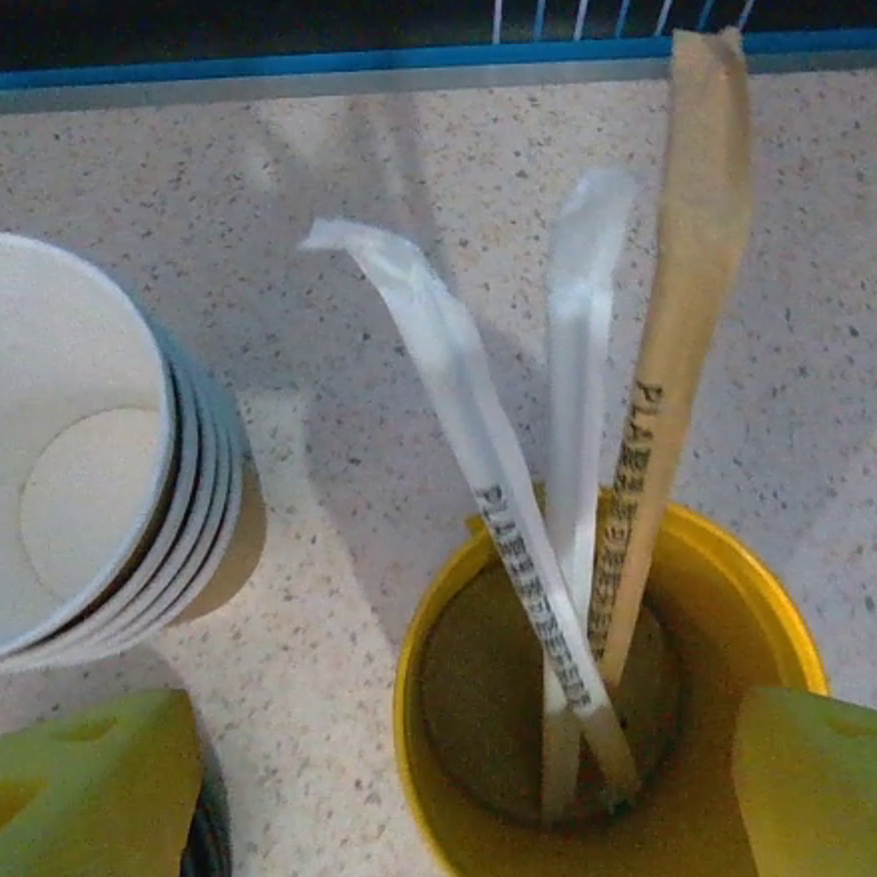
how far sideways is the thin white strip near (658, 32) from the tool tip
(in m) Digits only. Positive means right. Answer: 0.090
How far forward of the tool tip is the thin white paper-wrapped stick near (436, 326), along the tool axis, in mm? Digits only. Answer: 46
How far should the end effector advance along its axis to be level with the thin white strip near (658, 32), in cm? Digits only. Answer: 33.1
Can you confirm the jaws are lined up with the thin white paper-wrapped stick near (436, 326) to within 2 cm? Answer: no
